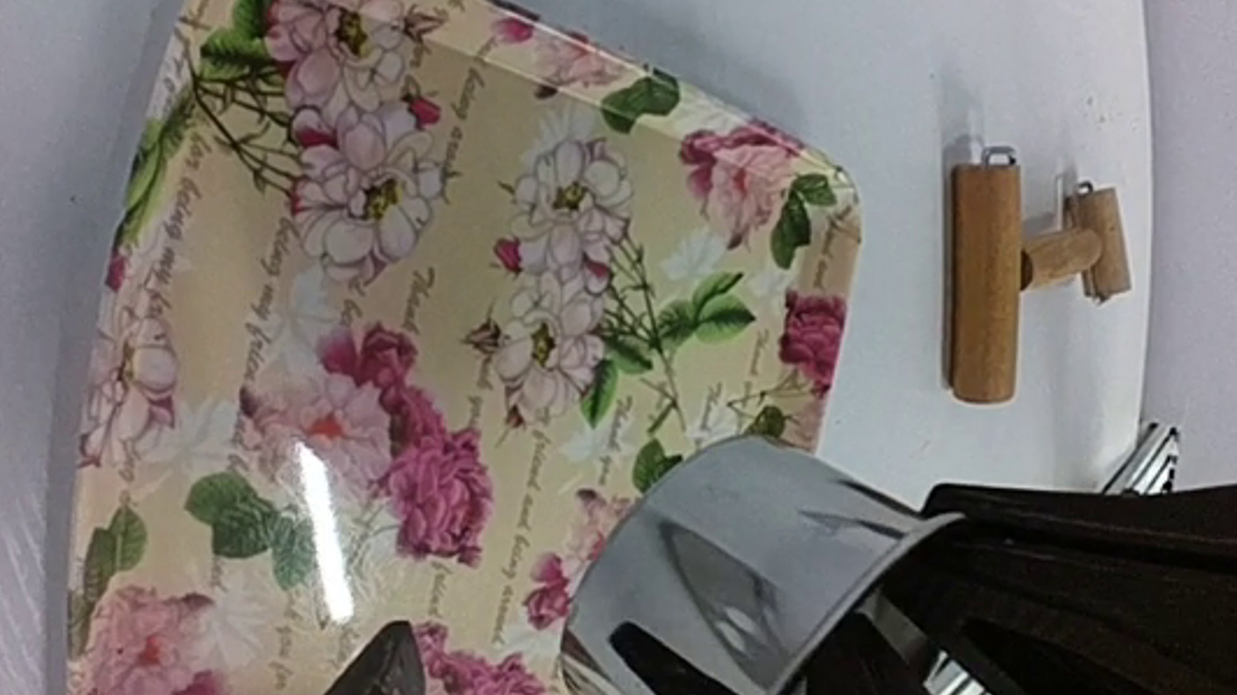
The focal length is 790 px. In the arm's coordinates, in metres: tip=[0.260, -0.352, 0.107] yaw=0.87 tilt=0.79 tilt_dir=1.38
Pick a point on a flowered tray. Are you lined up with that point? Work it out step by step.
Flowered tray: pixel (454, 270)
Where the gripper would land if lowered vertically: (632, 658)
Offset right in the image ≈ 0.030 m (measured in the arm's xy plane; from this camera angle, the point appears left of the landing spot)
Offset up in the image ≈ 0.041 m
Image right, in the arm's axes = (cos(yaw), sin(yaw)) = (cos(0.87), sin(0.87)) = (0.645, 0.764)
Image up, in the arm's axes = (-sin(yaw), cos(yaw)) = (-0.764, 0.645)
Move = offset right * image right + offset up * image up = 0.030 * (0.645, 0.764) + 0.041 * (-0.764, 0.645) = (-0.012, 0.049) m
New position = tip + move = (0.260, -0.352) + (-0.012, 0.049) = (0.248, -0.303) m
Length of the move = sqrt((-0.012)^2 + 0.049^2) = 0.050 m
Lined up (within 0.02 m)? 0.050 >= 0.02, so no
